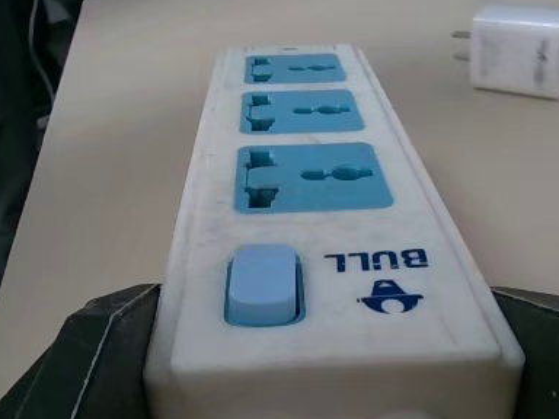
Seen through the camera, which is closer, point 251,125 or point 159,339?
point 159,339

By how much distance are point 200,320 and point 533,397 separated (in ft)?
0.161

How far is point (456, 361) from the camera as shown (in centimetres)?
7.9

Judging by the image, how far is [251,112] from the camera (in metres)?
0.160

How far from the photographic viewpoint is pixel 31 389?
6.4cm

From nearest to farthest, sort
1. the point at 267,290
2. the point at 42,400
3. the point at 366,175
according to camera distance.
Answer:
1. the point at 42,400
2. the point at 267,290
3. the point at 366,175

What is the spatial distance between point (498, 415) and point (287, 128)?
0.091 m

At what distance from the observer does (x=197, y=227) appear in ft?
0.359

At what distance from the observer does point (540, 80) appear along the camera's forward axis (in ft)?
0.874

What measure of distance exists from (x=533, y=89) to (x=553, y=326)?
8.87 inches

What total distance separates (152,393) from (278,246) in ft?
0.104

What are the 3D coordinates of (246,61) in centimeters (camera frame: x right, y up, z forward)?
(-1.1, 5.0, 20.1)

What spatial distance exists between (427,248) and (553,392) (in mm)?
34

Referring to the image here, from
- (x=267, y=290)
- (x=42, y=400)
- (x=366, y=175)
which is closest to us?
(x=42, y=400)

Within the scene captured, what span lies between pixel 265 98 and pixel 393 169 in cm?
5.5

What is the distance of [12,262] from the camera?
9.55 inches

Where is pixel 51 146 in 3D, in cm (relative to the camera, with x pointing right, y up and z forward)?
(-13.5, 3.7, 34.3)

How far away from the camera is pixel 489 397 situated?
0.261 ft

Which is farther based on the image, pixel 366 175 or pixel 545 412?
pixel 366 175

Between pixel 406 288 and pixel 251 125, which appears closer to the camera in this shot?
pixel 406 288

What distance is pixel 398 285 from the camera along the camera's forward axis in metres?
0.092

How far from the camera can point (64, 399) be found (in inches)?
2.43

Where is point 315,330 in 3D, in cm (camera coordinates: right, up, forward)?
(0.5, -1.8, 8.4)
